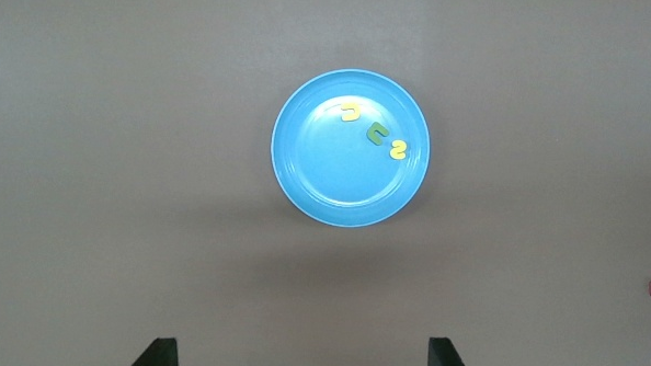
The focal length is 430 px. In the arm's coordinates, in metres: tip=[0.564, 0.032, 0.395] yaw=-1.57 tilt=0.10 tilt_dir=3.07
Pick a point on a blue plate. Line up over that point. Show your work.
Blue plate: at (328, 171)
Where the gripper would land: (325, 177)
Gap right in the image ~ 0.004 m
Gap up in the image ~ 0.007 m
Image right, in the arm's axes = (cos(yaw), sin(yaw)) = (cos(-1.57), sin(-1.57)) = (0.001, -1.000)
Image up, in the arm's axes = (-sin(yaw), cos(yaw)) = (1.000, 0.001)
Move = gap right * image right + gap up * image up = 0.004 * (0.001, -1.000) + 0.007 * (1.000, 0.001) = (0.007, -0.004) m
New position = tip + move = (0.564, 0.032) + (0.007, -0.004) = (0.571, 0.028) m
Distance to move = sqrt(0.007**2 + (-0.004)**2) = 0.008 m
Lined up already (within 0.02 m)? 0.008 < 0.02, so yes
